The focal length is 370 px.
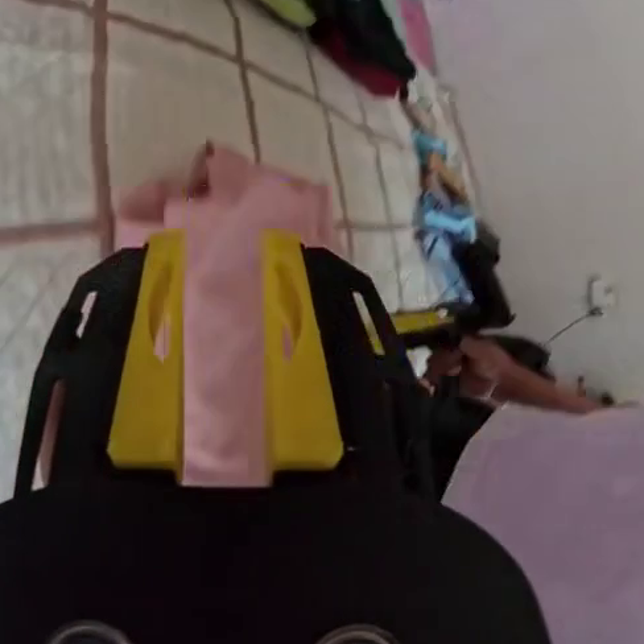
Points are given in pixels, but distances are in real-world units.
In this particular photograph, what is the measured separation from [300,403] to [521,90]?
1.941m

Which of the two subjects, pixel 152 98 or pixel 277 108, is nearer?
pixel 152 98

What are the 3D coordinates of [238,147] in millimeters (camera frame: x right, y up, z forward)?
(-80, 177, 343)

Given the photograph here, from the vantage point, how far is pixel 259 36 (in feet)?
1.271

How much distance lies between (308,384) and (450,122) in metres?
1.665

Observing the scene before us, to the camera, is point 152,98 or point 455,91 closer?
point 152,98

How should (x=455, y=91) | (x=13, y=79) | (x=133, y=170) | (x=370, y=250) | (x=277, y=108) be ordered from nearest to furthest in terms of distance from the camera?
1. (x=13, y=79)
2. (x=133, y=170)
3. (x=277, y=108)
4. (x=370, y=250)
5. (x=455, y=91)

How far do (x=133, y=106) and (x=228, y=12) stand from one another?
23.0 cm

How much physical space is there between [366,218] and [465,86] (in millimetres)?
1460

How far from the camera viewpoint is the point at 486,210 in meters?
1.701

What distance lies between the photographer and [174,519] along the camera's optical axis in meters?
0.052

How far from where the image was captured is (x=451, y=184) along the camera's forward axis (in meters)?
1.005

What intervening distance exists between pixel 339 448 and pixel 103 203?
238mm

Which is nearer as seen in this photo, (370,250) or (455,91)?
(370,250)

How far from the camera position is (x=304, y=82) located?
472 mm

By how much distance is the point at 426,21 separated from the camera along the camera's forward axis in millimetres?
1431

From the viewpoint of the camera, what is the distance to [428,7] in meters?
1.426

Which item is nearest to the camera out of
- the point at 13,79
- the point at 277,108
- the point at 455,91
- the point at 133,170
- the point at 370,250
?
the point at 13,79

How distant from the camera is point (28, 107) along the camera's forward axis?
0.536ft

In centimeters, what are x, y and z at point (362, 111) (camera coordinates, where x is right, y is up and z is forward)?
(9.7, 39.4, 65.2)

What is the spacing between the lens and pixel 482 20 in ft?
4.431

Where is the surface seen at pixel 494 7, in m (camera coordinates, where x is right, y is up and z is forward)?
(0.946, 1.361, 1.294)
